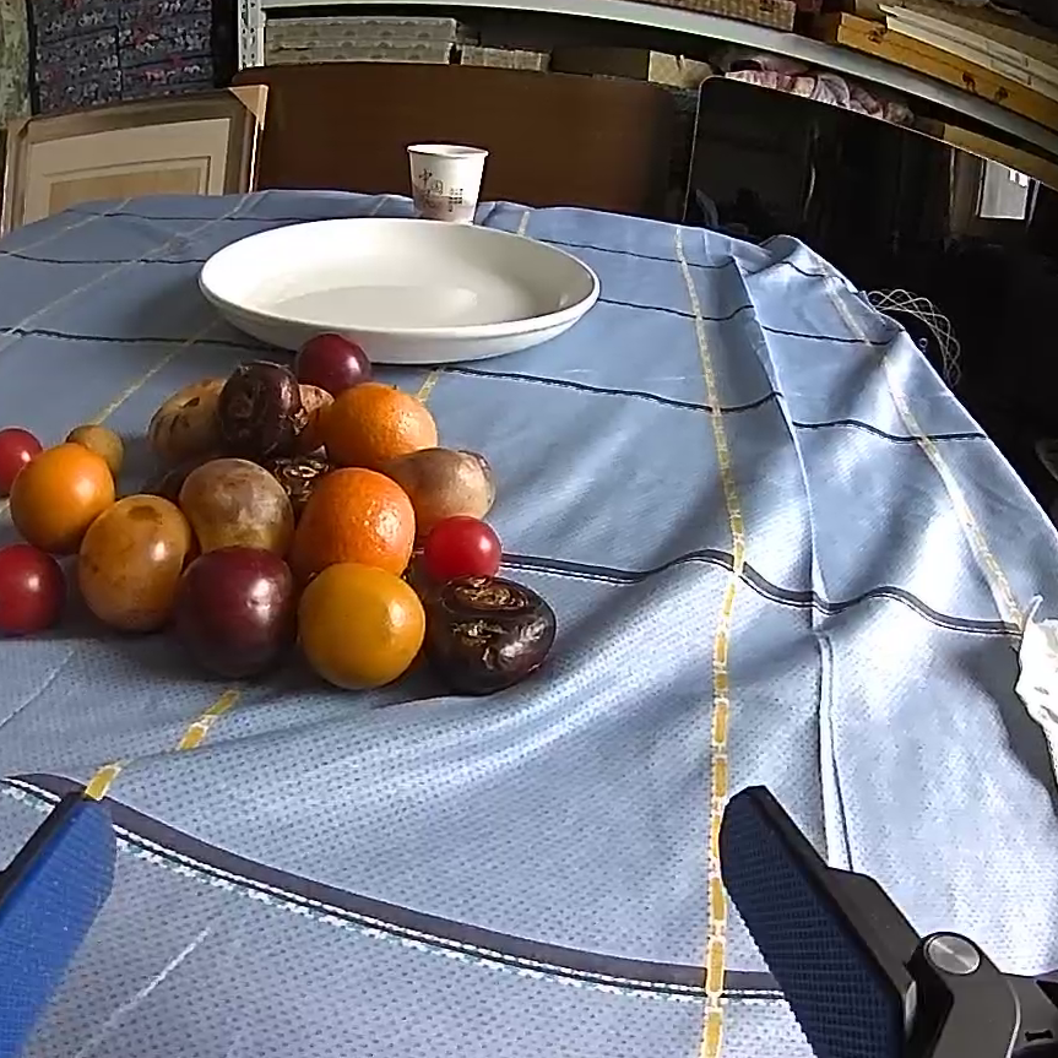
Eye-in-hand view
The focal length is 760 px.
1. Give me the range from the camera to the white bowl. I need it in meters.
About 0.515 m
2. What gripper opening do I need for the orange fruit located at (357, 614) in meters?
About 0.037 m
